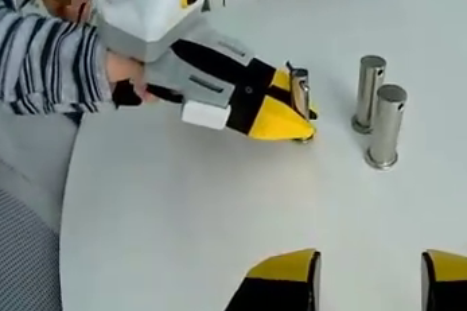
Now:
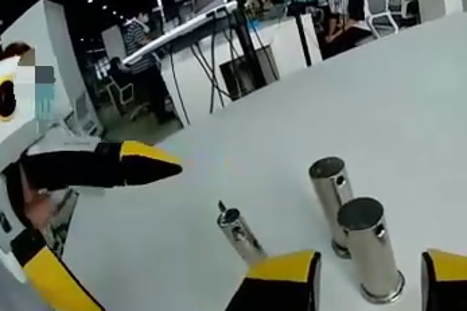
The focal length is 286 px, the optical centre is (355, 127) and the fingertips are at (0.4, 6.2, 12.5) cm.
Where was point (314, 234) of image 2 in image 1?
[340, 110]
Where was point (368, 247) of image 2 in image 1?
[389, 118]
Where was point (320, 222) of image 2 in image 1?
[350, 103]
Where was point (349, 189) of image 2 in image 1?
[382, 81]
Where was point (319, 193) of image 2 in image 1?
[362, 77]
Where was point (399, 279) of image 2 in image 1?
[394, 155]
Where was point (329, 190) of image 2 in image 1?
[370, 76]
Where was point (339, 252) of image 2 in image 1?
[357, 128]
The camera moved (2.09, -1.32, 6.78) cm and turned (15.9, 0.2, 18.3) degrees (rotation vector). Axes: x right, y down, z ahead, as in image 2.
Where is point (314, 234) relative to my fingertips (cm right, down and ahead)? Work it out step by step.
Same point in image 1: (340, 110)
Lens distortion: too large to triangulate
Depth ≈ 18.9 cm
Right of the camera ≈ -2.9 cm
Down from the camera ≈ 7.5 cm
Offset = (right, down, depth) - fingertips = (-2.9, 7.5, 18.9) - (0.4, 6.2, 12.5) = (-3.3, 1.3, 6.4) cm
Is that point where the fingertips would close? no
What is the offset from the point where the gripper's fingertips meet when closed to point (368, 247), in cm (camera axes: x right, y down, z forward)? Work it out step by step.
Same point in image 1: (389, 118)
Lens distortion: too large to triangulate
Depth ≈ 11.2 cm
Right of the camera ≈ 0.5 cm
Down from the camera ≈ 5.0 cm
Offset = (right, down, depth) - fingertips = (0.5, 5.0, 11.2) - (0.4, 6.2, 12.5) = (0.1, -1.2, -1.3) cm
Is that point where the fingertips would close? maybe
